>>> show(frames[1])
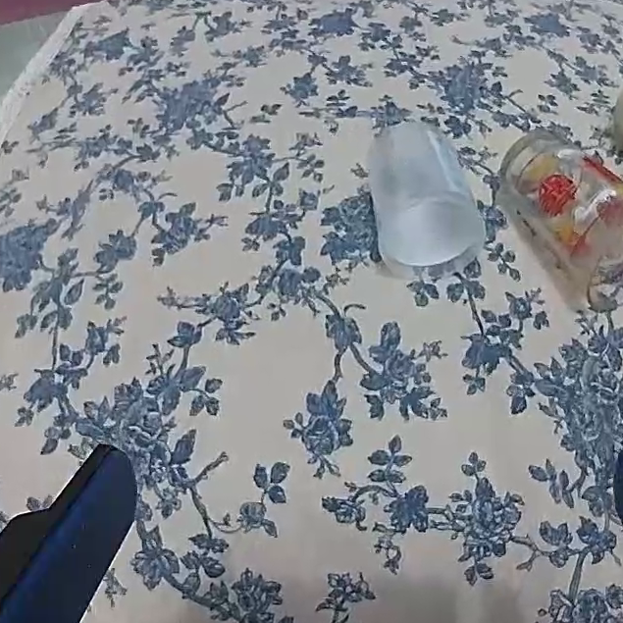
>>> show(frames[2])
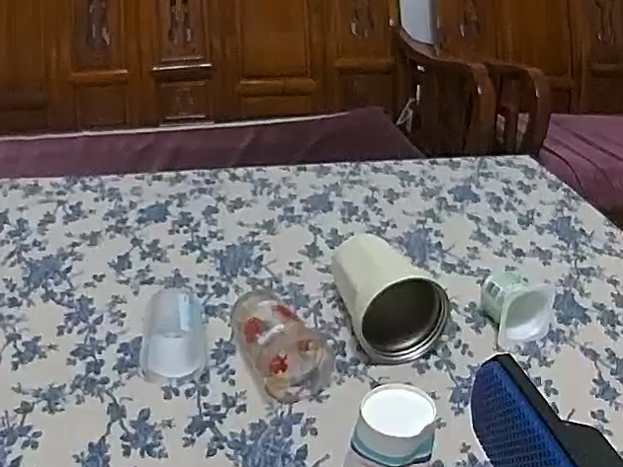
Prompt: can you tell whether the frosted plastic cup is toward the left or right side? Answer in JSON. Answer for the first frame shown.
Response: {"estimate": "right"}

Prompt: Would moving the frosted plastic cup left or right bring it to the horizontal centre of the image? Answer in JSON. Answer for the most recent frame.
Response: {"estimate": "right"}

